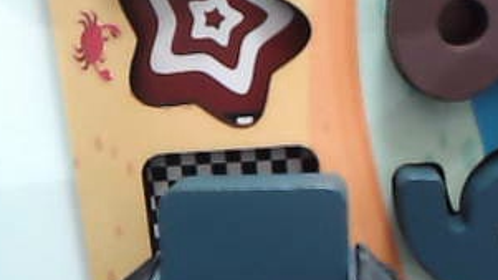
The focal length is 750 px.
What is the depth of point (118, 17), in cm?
13.7
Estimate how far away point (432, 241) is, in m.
0.142
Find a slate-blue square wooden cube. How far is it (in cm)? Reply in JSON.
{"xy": [253, 246], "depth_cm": 12.6}
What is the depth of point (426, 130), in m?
0.142
